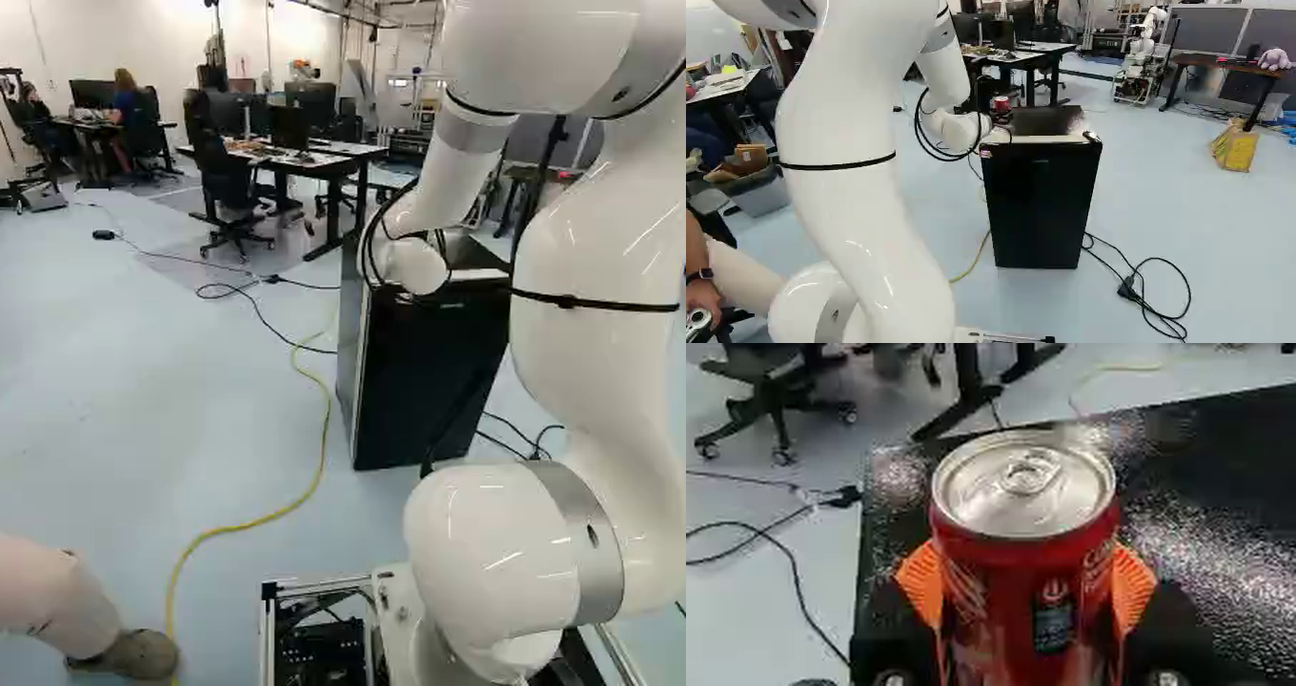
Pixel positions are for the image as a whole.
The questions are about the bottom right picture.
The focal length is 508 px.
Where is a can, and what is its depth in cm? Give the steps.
Position in the image: (1026, 636)
Endpoints: (946, 587), (1109, 587)
Size in pixels = 1109 - 946 = 163 px
Actual size ~ 5.1 cm
Distance from the camera = focal length * actual size / size in pixels = 508 * 5.1 / 163 = 15.9 cm
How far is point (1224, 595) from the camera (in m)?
0.320
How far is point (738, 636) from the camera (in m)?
1.299
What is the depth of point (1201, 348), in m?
2.910
